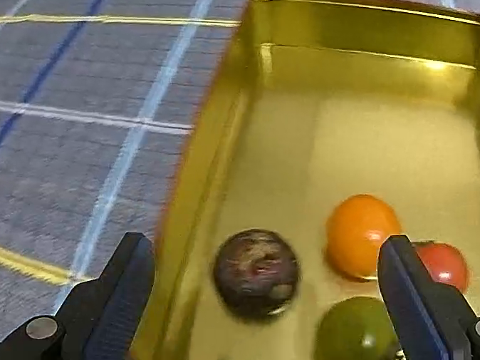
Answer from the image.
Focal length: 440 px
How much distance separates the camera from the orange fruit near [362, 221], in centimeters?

Estimated at 18.6 cm.

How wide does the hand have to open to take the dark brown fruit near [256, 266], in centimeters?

Best guess: 3.7 cm.

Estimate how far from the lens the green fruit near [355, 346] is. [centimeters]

Depth: 15.0 cm.

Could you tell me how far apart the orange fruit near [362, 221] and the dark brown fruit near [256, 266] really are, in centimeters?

That's roughly 5.0 cm.

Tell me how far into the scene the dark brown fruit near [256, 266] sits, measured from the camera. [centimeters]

17.8 cm or so.

